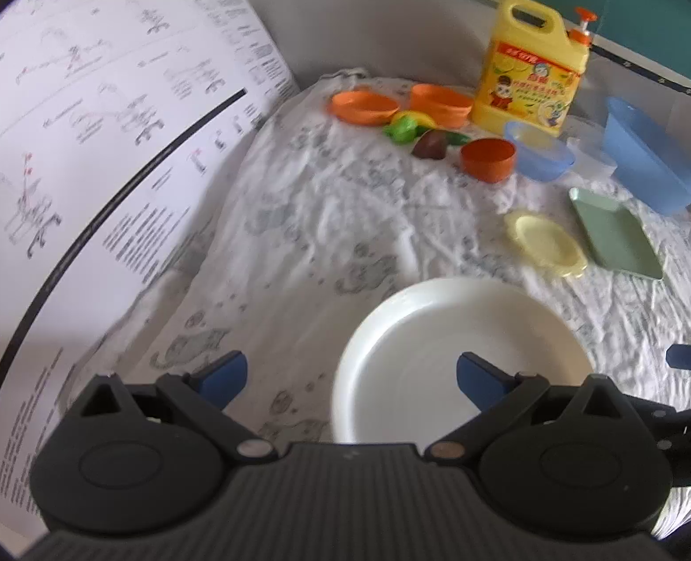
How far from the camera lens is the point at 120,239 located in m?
0.230

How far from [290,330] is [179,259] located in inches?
5.20

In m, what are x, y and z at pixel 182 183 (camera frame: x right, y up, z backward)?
(-0.165, 0.097, -0.292)

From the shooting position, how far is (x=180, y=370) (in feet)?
0.642

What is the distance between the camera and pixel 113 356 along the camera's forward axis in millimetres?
198

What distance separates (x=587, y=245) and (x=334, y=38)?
54.7 centimetres

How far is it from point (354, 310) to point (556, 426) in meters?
0.177

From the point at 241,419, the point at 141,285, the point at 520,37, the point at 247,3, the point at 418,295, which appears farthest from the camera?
the point at 247,3

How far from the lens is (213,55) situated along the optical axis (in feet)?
1.150

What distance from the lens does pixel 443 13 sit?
41.2cm

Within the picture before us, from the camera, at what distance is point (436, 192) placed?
1.039 ft

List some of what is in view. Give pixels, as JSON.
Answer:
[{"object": "large white plate", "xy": [462, 344]}]

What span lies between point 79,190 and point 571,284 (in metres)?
0.445

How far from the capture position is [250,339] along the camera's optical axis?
215mm

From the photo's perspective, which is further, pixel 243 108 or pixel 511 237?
pixel 243 108

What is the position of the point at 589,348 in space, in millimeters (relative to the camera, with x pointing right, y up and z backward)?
(204, -59, -215)

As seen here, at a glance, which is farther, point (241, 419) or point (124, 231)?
point (124, 231)

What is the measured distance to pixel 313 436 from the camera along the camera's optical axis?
174 millimetres
